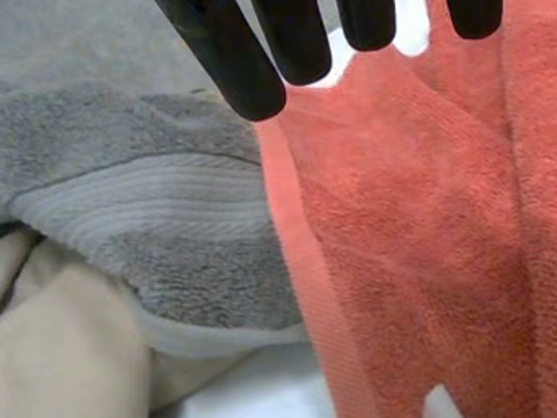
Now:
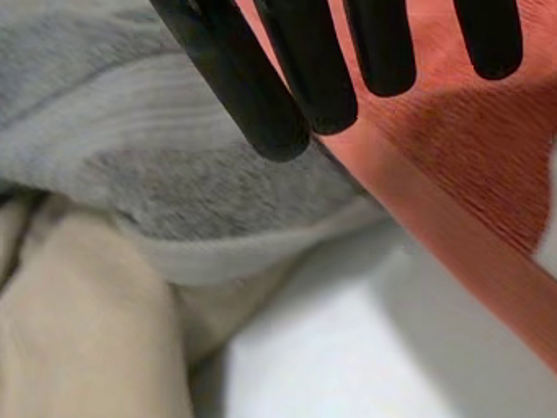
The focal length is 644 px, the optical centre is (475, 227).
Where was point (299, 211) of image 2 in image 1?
[275, 310]
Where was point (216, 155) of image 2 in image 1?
[217, 248]
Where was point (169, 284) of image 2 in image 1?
[150, 349]
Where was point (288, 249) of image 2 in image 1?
[259, 342]
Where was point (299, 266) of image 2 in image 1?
[262, 352]
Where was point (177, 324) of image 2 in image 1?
[148, 383]
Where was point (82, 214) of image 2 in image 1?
[87, 268]
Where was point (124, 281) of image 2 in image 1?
[113, 338]
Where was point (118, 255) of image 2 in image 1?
[112, 313]
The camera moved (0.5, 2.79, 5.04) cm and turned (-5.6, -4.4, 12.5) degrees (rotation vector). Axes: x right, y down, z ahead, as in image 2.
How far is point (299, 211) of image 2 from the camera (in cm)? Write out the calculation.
In image 1: (275, 310)
Lens distortion: small
Corrected for the turn = (275, 310) rotated by (5.6, 4.4, -12.5) degrees = (345, 281)
Disparity in y = 281 - 211 = 70 px
Pixels from centre = 281 - 227 = 54 px
Depth = (focal length × move down - pixels from centre × move ahead) / disparity = (644 × 2.79 - 54 × 5.04) / 70 = (1796.76 - 272.16) / 70 = 1524.6 / 70 = 21.8 cm
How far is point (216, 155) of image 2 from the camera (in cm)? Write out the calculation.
In image 1: (217, 248)
Lens distortion: small
Corrected for the turn = (217, 248) rotated by (5.6, 4.4, -12.5) degrees = (277, 234)
Disparity in y = 234 - 155 = 79 px
Pixels from centre = 234 - 227 = 7 px
Depth = (focal length × move down - pixels from centre × move ahead) / disparity = (644 × 2.79 - 7 × 5.04) / 79 = (1796.76 - 35.28) / 79 = 1761.48 / 79 = 22.3 cm
